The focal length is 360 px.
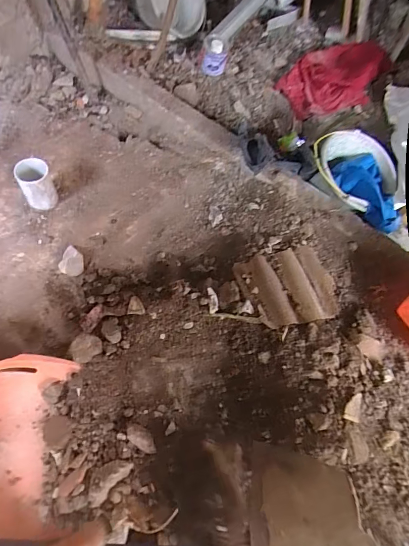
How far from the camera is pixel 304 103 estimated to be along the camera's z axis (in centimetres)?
120.1

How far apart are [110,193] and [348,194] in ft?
2.317

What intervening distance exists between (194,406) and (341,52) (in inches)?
47.84

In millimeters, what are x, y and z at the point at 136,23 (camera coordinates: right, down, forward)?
(-232, -851, 1223)

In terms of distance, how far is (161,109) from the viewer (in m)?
1.102

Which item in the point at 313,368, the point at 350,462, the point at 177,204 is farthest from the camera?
the point at 177,204

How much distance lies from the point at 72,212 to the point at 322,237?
743 mm

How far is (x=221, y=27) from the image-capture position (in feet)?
3.779

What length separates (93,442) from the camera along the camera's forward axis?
0.807 m

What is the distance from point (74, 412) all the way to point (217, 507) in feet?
1.291

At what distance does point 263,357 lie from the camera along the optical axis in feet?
2.927

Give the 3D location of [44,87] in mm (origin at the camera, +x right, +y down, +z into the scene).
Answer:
(-557, -647, 1249)

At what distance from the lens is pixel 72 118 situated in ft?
3.859

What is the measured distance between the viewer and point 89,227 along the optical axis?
3.563 ft

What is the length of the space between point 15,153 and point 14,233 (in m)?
0.283

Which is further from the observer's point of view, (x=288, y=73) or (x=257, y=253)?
(x=288, y=73)

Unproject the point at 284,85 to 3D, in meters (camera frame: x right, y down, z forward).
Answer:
(0.263, -0.616, 1.179)

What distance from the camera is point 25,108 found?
1.166 meters

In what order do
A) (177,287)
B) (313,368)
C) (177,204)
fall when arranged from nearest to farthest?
(313,368)
(177,287)
(177,204)

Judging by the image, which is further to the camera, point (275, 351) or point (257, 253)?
point (257, 253)

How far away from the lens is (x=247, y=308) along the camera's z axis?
2.980ft

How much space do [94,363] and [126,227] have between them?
16.46 inches

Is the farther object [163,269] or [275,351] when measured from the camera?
[163,269]
